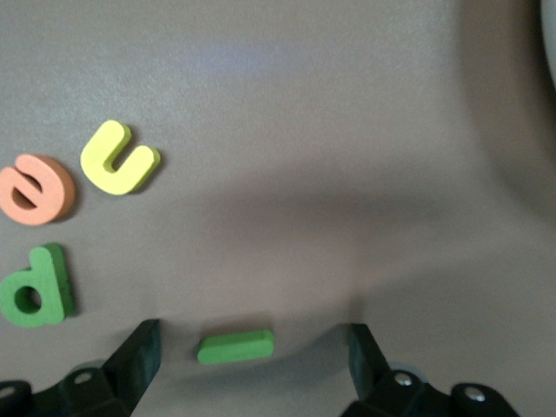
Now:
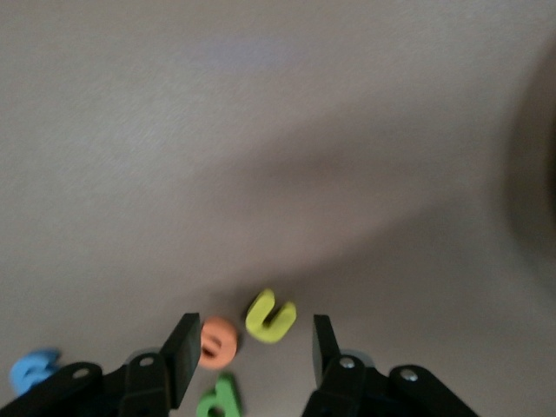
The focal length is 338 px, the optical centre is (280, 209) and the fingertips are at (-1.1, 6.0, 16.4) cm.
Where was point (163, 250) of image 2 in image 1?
out of view
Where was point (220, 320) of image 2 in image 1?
[44, 156]
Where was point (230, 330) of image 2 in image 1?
[59, 172]
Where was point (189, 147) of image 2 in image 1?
out of view
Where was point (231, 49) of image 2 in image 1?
out of view
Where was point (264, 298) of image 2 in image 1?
[110, 124]
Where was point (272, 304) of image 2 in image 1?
[122, 135]
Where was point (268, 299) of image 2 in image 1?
[116, 126]
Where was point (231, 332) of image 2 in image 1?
[60, 175]
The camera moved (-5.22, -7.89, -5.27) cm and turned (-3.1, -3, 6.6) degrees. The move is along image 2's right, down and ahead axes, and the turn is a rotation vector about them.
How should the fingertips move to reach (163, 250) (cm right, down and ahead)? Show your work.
Match in image 1: out of view, so can't triangulate
Estimated depth ≈ 18.2 cm
Right of the camera = (x − centre x) × depth ÷ focal length = (163 − 280) × 18.2 ÷ 338 = -6.3 cm
Down from the camera = (y − centre y) × depth ÷ focal length = (250 − 209) × 18.2 ÷ 338 = 2.2 cm
Offset = (right, down, depth) − fingertips = (-6.3, 2.2, 18.2) − (-1.1, 6.0, 16.4) = (-5.2, -3.8, 1.8) cm
Would the fingertips close on that exact spot? no
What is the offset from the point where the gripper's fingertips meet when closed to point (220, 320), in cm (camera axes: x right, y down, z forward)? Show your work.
Match in image 1: (44, 156)
Lens distortion: small
Without the rotation = (44, 156) rotated by (3.1, 3, -6.6) degrees = (62, 165)
Parallax in x = 62 − 220 = -158 px
Pixels from centre = 62 − 280 = -218 px
Depth = (focal length × move right − pixels from centre × move ahead) ÷ parallax = (338 × (-5.22) − (-218) × (-5.27)) ÷ (-158) = (-1764.36 − 1148.86) ÷ (-158) = -2913.22 ÷ (-158) = 18.4 cm
Right of the camera = (x − centre x) × depth ÷ focal length = (220 − 280) × 18.4 ÷ 338 = -3.3 cm
Down from the camera = (y − centre y) × depth ÷ focal length = (320 − 209) × 18.4 ÷ 338 = 6.0 cm
Offset = (right, down, depth) − fingertips = (-3.3, 6.0, 18.4) − (-1.1, 6.0, 16.4) = (-2.2, 0.0, 2.0) cm
Would the fingertips close on that exact spot? no
